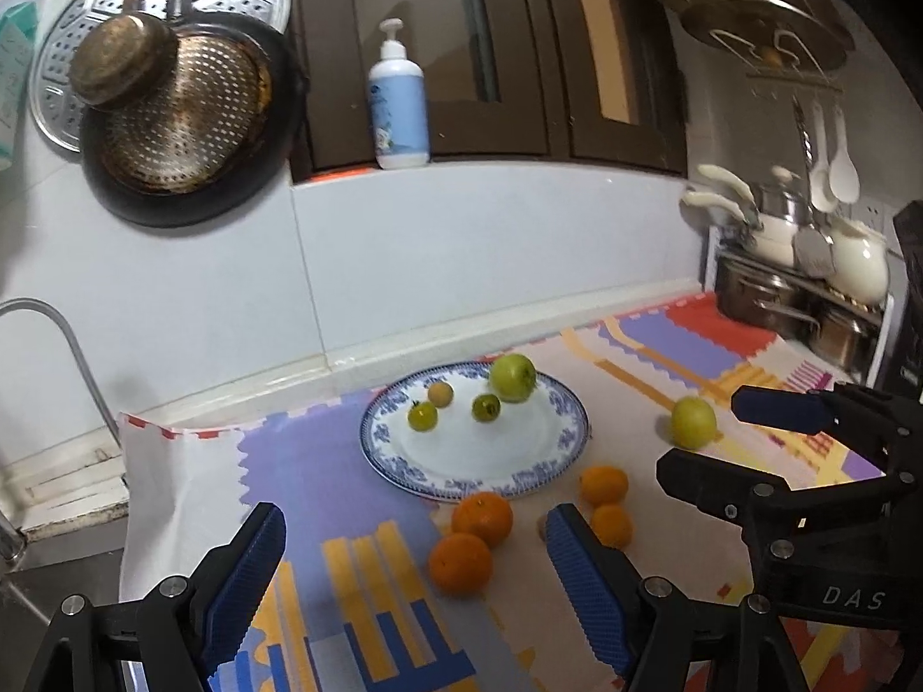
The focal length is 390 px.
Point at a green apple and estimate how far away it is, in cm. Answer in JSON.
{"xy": [513, 377], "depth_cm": 38.3}
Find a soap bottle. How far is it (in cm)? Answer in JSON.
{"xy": [398, 121], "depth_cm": 33.3}
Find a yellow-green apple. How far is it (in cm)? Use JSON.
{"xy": [692, 422], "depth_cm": 28.7}
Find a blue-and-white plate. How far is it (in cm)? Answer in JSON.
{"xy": [484, 456], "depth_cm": 34.0}
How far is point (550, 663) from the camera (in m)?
0.178
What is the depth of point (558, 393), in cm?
39.1
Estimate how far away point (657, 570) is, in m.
0.213
